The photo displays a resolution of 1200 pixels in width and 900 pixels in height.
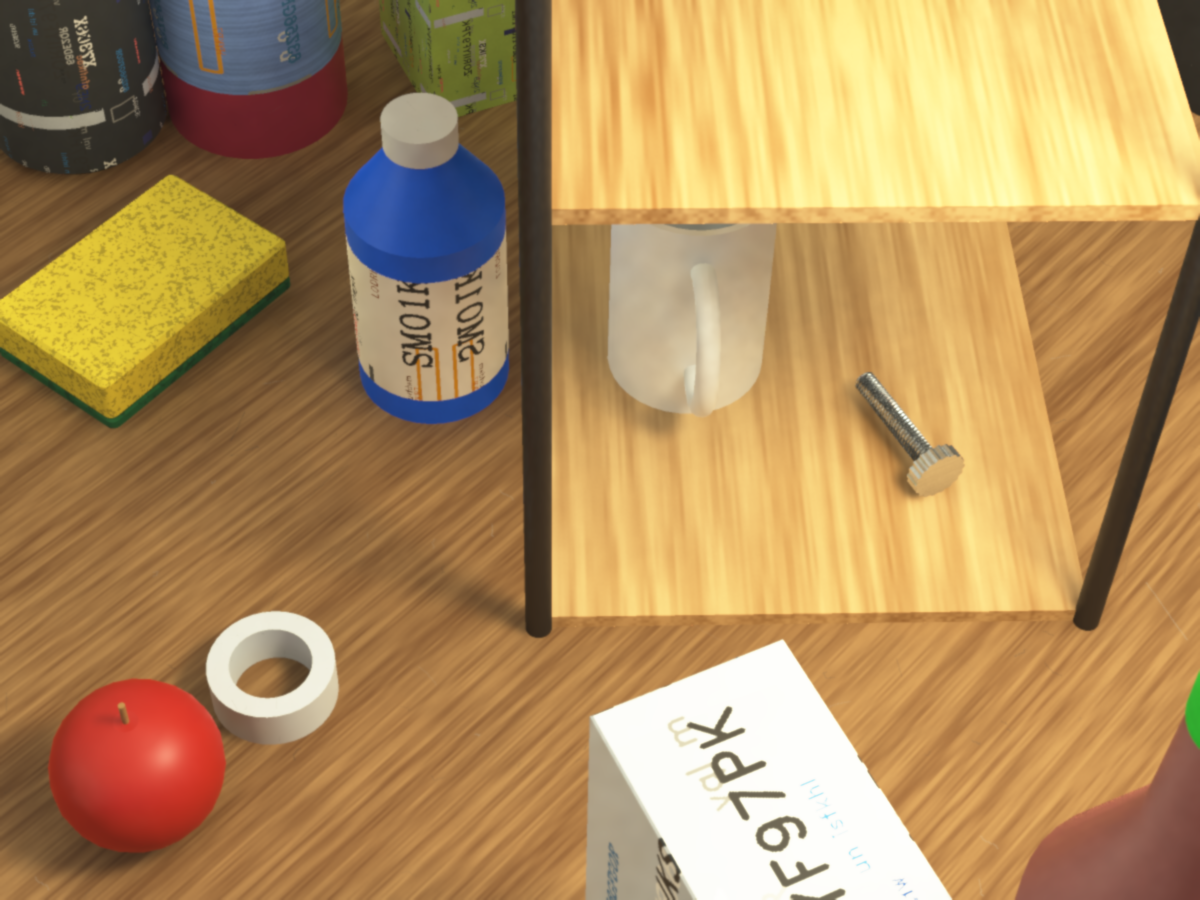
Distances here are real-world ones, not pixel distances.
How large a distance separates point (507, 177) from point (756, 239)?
0.21 metres

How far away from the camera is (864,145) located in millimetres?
715

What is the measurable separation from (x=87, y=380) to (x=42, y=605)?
0.10 m

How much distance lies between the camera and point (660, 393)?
3.039ft

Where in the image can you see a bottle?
(428, 268)

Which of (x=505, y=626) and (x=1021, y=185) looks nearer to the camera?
(x=1021, y=185)

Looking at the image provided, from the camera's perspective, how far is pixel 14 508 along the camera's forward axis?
90.2 cm

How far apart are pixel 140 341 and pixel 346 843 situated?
9.79 inches

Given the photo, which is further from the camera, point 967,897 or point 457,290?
point 457,290

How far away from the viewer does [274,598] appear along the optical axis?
87.5cm

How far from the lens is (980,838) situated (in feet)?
2.65

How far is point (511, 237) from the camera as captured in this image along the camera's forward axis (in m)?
1.01

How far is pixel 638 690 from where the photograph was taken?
0.85 m

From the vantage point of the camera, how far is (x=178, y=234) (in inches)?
38.06

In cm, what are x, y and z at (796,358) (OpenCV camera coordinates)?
(8.6, -4.0, 95.5)

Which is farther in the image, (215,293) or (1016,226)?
(1016,226)

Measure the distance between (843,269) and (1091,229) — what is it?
125mm

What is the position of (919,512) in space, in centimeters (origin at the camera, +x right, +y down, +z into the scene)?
(13.2, 2.6, 90.0)
